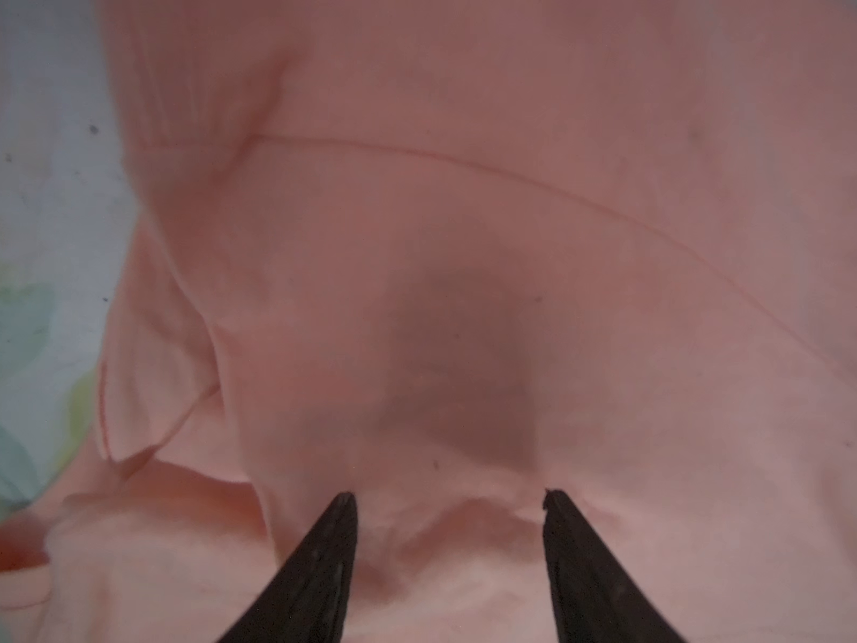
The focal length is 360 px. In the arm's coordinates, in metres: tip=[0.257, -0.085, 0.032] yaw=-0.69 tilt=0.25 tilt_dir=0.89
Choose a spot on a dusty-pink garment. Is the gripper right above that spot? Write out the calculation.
Dusty-pink garment: pixel (584, 246)
Going straight down, the gripper lands at: (449, 486)
Offset right in the image: about 0.037 m
Offset up in the image: about 0.065 m
Image right, in the arm's axes = (cos(yaw), sin(yaw)) = (cos(-0.69), sin(-0.69)) = (0.771, -0.637)
Image up, in the arm's axes = (-sin(yaw), cos(yaw)) = (0.637, 0.771)
Move = offset right * image right + offset up * image up = 0.037 * (0.771, -0.637) + 0.065 * (0.637, 0.771) = (0.070, 0.027) m
New position = tip + move = (0.257, -0.085) + (0.070, 0.027) = (0.327, -0.058) m
Length of the move = sqrt(0.070^2 + 0.027^2) = 0.075 m
Lined up (within 0.02 m)? 0.075 >= 0.02, so no
